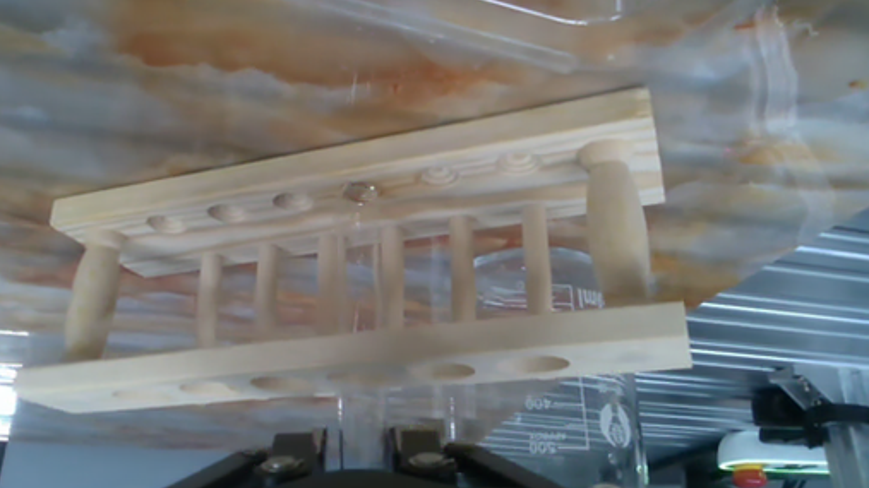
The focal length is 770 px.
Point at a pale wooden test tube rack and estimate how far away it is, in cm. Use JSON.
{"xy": [527, 168], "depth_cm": 26.8}
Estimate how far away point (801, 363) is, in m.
0.532
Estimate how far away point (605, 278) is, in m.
0.231
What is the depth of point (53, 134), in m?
0.278
